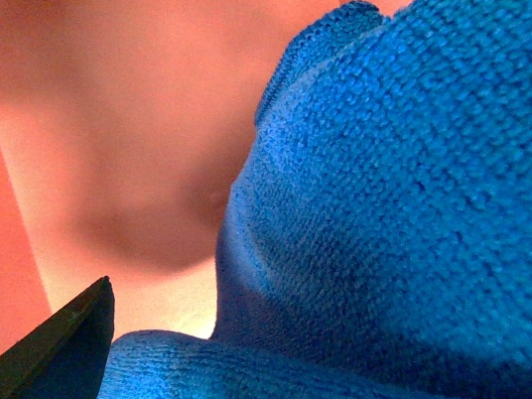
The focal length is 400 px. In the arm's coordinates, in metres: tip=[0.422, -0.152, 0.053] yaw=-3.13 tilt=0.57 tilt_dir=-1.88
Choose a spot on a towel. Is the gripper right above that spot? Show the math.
Towel: pixel (397, 201)
Going straight down, the gripper lands at: (269, 285)
Gap right in the image ≈ 0.009 m
Gap up in the image ≈ 0.021 m
Image right, in the arm's axes = (cos(yaw), sin(yaw)) = (cos(-3.13), sin(-3.13)) = (-1.000, -0.012)
Image up, in the arm's axes = (-sin(yaw), cos(yaw)) = (0.012, -1.000)
Move = gap right × image right + gap up × image up = 0.009 × (-1.000, -0.012) + 0.021 × (0.012, -1.000) = (-0.009, -0.021) m
Target = tip + move = (0.422, -0.152) + (-0.009, -0.021) = (0.413, -0.173) m
Length of the move = √((-0.009)² + (-0.021)²) = 0.023 m
Lined up (within 0.02 m)? 0.023 ≥ 0.02, so no
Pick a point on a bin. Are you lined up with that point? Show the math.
Bin: pixel (118, 102)
Going straight down, the gripper lands at: (269, 285)
Gap right in the image ≈ -0.051 m
Gap up in the image ≈ 0.078 m
Image right, in the arm's axes = (cos(yaw), sin(yaw)) = (cos(-3.13), sin(-3.13)) = (-1.000, -0.012)
Image up, in the arm's axes = (-sin(yaw), cos(yaw)) = (0.012, -1.000)
Move = gap right × image right + gap up × image up = -0.051 × (-1.000, -0.012) + 0.078 × (0.012, -1.000) = (0.052, -0.077) m
Target = tip + move = (0.422, -0.152) + (0.052, -0.077) = (0.474, -0.229) m
Length of the move = √(0.052² + (-0.077)²) = 0.093 m
Lined up (within 0.02 m)? 0.093 ≥ 0.02, so no
